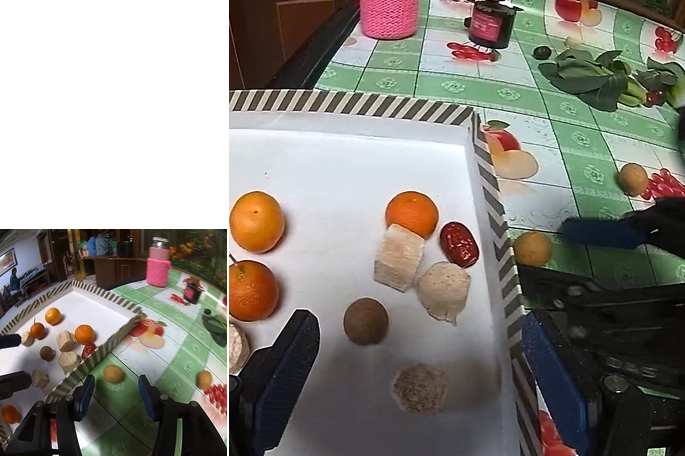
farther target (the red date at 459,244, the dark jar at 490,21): dark jar
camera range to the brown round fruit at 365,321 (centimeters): 15.4
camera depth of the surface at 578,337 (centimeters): 12.8
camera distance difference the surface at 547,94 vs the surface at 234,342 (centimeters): 23.1
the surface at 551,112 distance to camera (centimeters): 33.5
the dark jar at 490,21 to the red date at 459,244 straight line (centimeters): 33.6
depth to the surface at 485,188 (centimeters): 22.1
